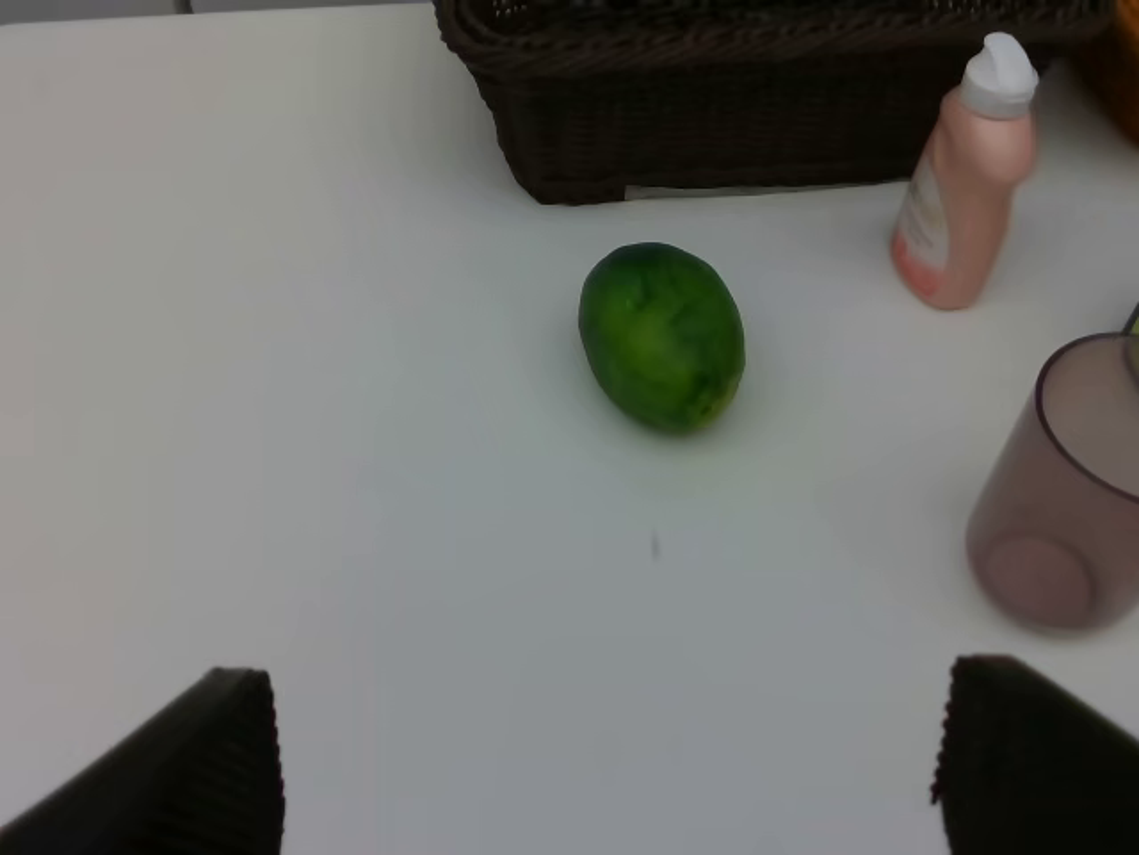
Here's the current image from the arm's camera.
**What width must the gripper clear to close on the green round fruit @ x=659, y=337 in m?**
around 0.064 m

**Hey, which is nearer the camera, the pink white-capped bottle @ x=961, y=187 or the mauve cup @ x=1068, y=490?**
the mauve cup

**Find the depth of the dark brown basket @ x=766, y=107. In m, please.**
around 0.487 m

